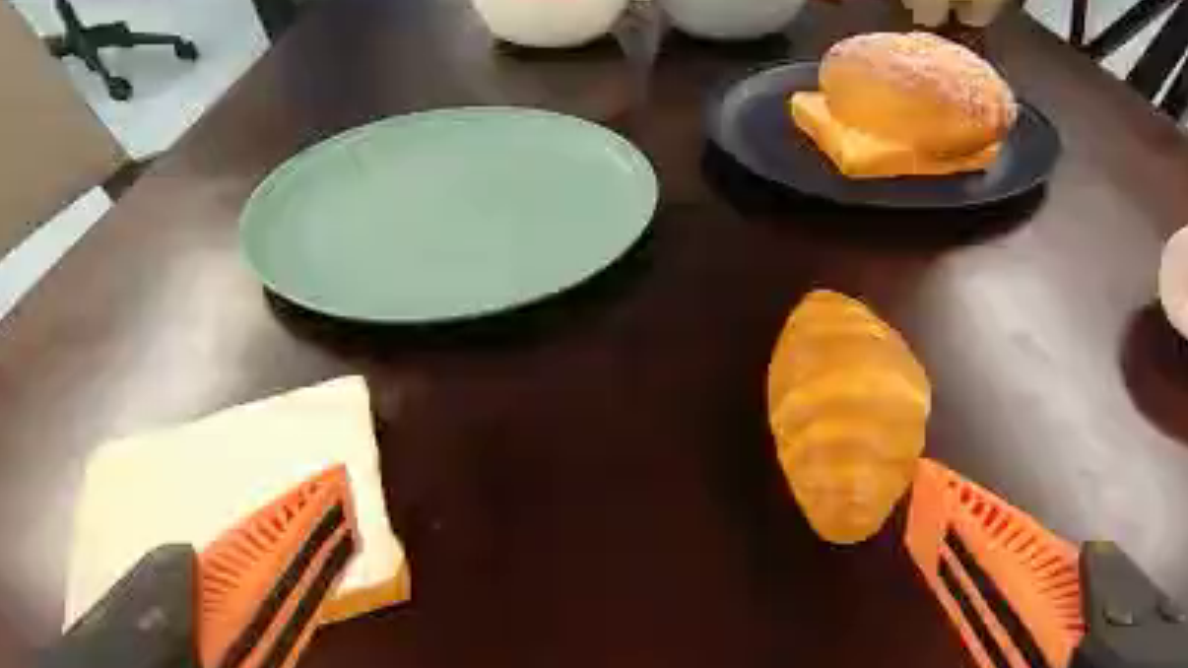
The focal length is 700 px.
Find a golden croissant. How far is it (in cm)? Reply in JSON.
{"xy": [849, 415], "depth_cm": 27.0}
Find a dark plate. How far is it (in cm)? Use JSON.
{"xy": [1023, 172], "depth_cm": 46.8}
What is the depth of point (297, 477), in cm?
27.1
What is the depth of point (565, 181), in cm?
46.2
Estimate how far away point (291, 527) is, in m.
0.152
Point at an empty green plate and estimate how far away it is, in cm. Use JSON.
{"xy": [450, 217], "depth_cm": 43.3}
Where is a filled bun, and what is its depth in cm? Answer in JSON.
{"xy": [917, 99], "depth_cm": 44.5}
